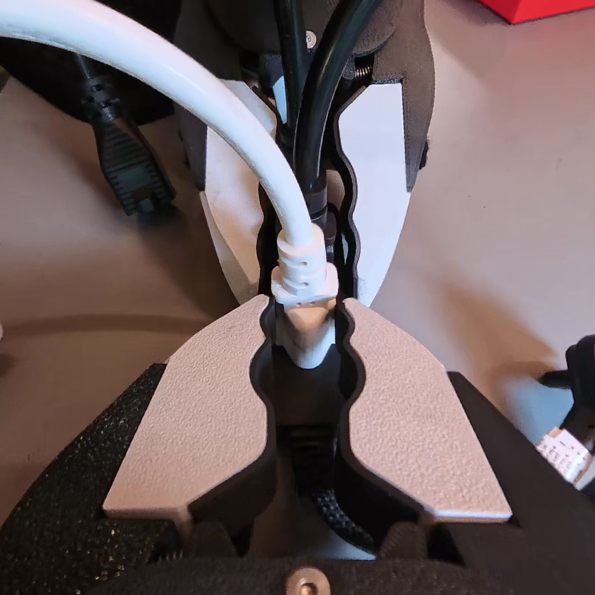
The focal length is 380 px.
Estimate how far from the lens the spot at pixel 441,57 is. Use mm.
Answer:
I'd estimate 337 mm.
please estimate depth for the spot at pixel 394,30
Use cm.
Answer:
Its depth is about 14.6 cm.
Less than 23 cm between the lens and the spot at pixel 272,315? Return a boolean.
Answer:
true
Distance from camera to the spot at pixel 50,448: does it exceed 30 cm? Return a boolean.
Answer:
false
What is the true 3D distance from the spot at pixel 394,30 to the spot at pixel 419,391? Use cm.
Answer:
Estimated: 13.4 cm.
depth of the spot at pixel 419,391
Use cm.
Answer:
Looks like 8.5 cm.
